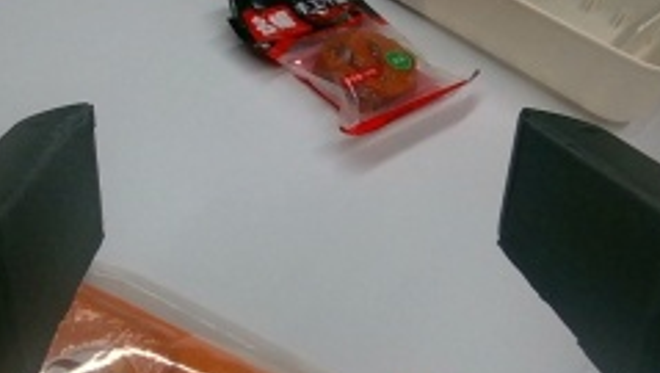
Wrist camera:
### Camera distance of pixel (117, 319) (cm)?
23.1 cm

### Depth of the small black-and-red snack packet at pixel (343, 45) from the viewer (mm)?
373 mm

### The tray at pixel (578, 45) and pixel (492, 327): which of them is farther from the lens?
the tray at pixel (578, 45)

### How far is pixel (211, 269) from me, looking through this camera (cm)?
27.3 cm

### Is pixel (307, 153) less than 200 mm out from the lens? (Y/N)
N

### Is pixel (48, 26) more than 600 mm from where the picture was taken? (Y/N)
N

